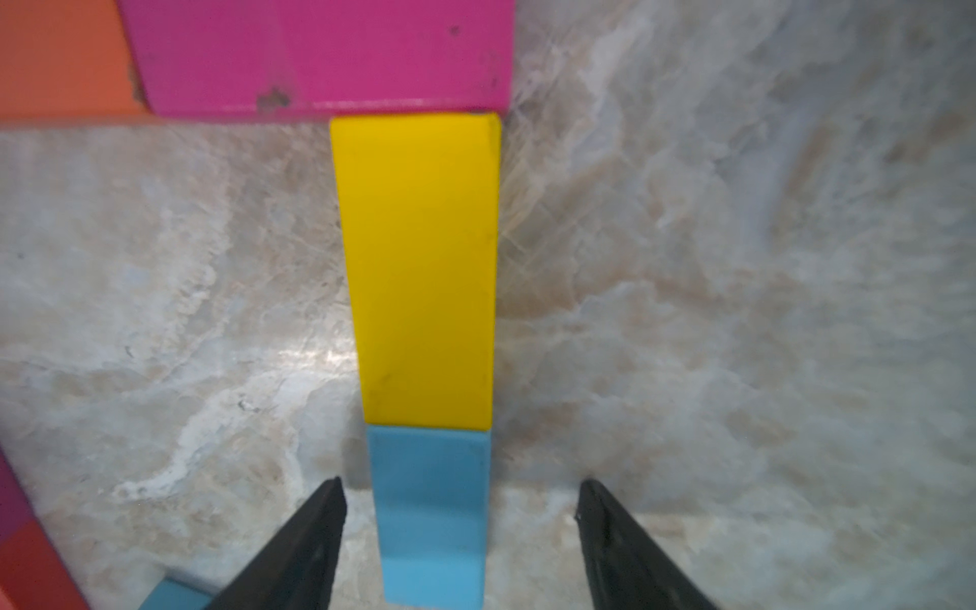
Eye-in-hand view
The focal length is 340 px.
The magenta block at (317, 52) sits 101 millimetres from the gripper's fingertips.
Measured from the camera, the blue block at (430, 523) is 87 millimetres away.
Lining the jaws up with the yellow block at (423, 263) requires a translation of 9 millimetres to the left and 65 millimetres up.
The sideways correction needed to align the end effector with the blue block at (430, 523) is 10 millimetres to the left.
